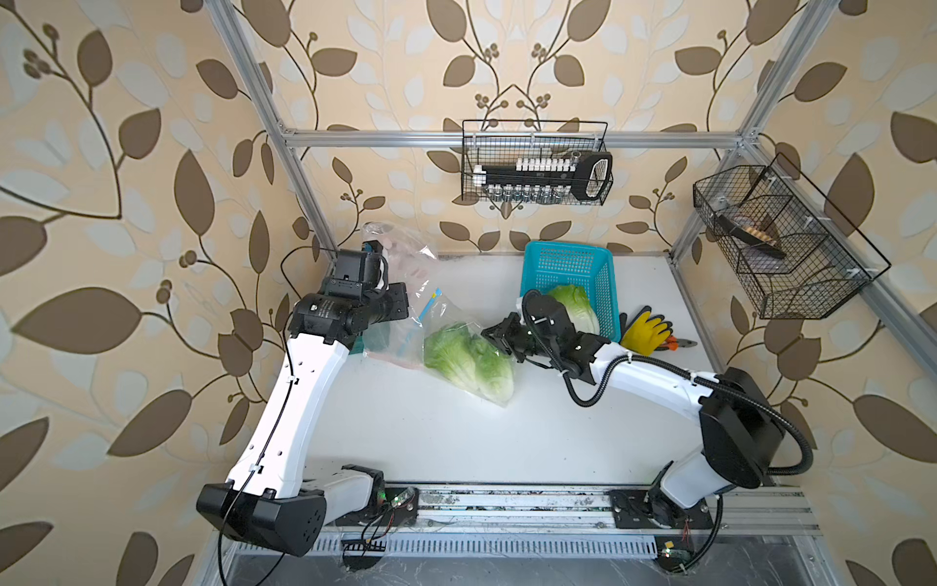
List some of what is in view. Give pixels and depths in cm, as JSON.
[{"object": "dark tool in right basket", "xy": [760, 240], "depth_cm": 75.6}, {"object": "socket set black holder", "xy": [588, 176], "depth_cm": 85.3}]
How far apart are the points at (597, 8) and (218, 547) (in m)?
1.042
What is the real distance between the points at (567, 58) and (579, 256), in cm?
53.7
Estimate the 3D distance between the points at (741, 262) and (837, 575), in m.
0.615
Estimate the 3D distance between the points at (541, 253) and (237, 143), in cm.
83.4
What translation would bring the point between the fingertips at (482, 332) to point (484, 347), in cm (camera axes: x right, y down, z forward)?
0.3, 3.6, 0.7
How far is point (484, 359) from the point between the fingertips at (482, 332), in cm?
6.2
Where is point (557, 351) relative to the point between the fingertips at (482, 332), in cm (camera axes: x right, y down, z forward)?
13.3, 1.5, -17.4
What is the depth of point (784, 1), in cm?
72.6
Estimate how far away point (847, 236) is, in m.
0.678
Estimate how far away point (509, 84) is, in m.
0.853
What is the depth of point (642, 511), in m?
0.741
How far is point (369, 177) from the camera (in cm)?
105.1
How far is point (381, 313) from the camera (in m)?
0.593
